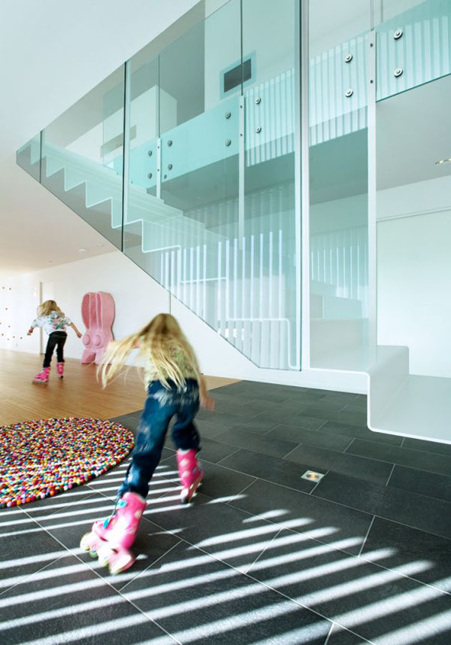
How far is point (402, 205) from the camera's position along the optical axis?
4.59 metres

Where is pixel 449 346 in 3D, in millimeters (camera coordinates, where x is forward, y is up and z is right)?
(4309, -327, 3042)

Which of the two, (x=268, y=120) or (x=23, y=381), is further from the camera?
(x=23, y=381)

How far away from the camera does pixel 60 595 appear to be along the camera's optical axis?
1179 mm

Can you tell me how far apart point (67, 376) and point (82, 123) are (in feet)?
14.5

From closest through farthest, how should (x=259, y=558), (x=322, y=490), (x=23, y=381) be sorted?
(x=259, y=558) → (x=322, y=490) → (x=23, y=381)

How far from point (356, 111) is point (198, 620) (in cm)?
304

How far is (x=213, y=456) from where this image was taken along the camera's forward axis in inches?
96.3

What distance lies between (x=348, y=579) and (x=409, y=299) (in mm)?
4211

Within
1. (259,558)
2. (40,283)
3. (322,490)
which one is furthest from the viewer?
(40,283)

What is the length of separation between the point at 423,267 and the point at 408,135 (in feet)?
5.94

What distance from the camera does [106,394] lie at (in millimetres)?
4535

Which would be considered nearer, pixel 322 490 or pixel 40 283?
pixel 322 490

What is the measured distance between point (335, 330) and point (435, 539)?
119 cm

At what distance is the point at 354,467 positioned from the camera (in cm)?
226

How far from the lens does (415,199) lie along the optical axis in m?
4.48

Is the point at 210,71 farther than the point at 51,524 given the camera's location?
Yes

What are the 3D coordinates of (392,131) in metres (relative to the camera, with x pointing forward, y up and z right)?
(3.35, 2.02, 1.77)

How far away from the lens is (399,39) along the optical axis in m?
2.68

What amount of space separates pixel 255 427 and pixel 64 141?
3.71m

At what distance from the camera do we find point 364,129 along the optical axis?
223cm

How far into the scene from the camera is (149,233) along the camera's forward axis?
2.64m

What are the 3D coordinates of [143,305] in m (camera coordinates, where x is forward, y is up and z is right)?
(7.36, 0.40, -1.89)
